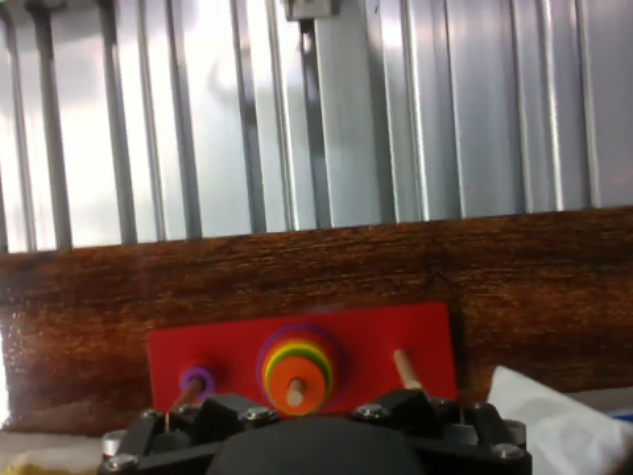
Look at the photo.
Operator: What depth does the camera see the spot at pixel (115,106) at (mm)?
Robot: 356mm
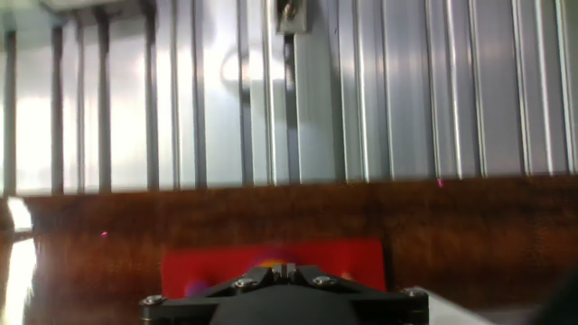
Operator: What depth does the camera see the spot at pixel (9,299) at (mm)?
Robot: 330mm
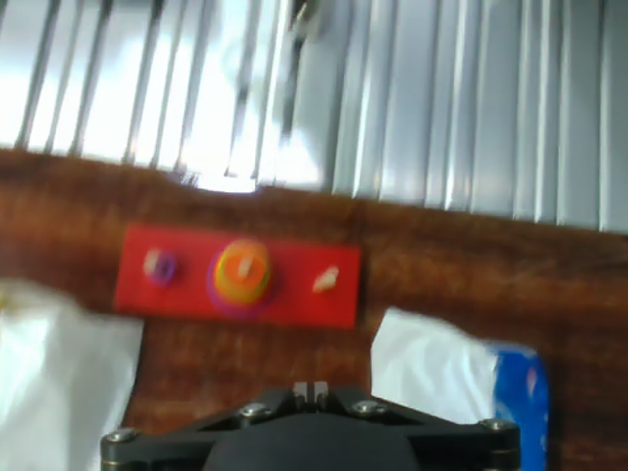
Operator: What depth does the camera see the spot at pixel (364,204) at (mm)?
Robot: 473mm
